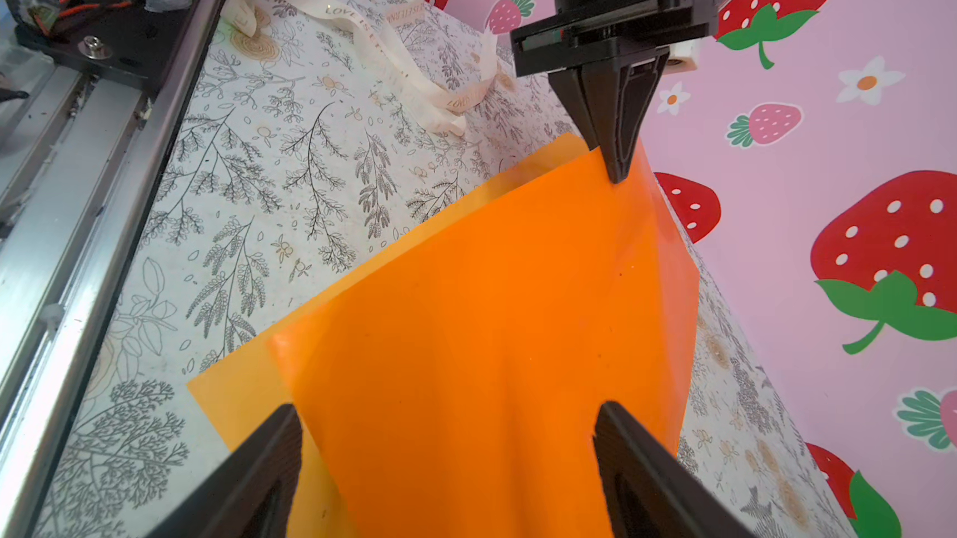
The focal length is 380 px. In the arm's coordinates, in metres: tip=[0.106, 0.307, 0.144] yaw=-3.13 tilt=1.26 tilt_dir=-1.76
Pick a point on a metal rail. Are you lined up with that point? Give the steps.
Metal rail: pixel (65, 149)
Spot straight below the gripper: (293, 498)
Gap right in the picture ≈ -0.159 m
Gap up in the picture ≈ 0.137 m
Picture right, in the arm's axes = (cos(yaw), sin(yaw)) = (cos(-3.13), sin(-3.13)) = (-1.000, -0.012)
Picture up, in the arm's axes = (-sin(yaw), cos(yaw)) = (0.012, -1.000)
Move = gap right × picture right + gap up × picture up = -0.159 × (-1.000, -0.012) + 0.137 × (0.012, -1.000) = (0.161, -0.135) m
Goal = tip + move = (0.106, 0.307) + (0.161, -0.135) = (0.267, 0.172) m
Length of the move = √(0.161² + (-0.135)²) = 0.210 m
Lined up (within 0.02 m)? 0.210 ≥ 0.02, so no
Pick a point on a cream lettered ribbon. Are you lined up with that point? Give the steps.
Cream lettered ribbon: pixel (382, 33)
Spot straight below the gripper: (293, 498)
Gap right in the picture ≈ -0.013 m (measured in the arm's xy plane; from this camera angle, the point appears right of the landing spot)
Gap up in the picture ≈ 0.396 m
Picture right, in the arm's axes = (cos(yaw), sin(yaw)) = (cos(-3.13), sin(-3.13)) = (-1.000, -0.012)
Picture up, in the arm's axes = (-sin(yaw), cos(yaw)) = (0.012, -1.000)
Move = gap right × picture right + gap up × picture up = -0.013 × (-1.000, -0.012) + 0.396 × (0.012, -1.000) = (0.018, -0.396) m
Goal = tip + move = (0.106, 0.307) + (0.018, -0.396) = (0.124, -0.089) m
Length of the move = √(0.018² + (-0.396)²) = 0.396 m
Lined up (within 0.02 m)? 0.396 ≥ 0.02, so no
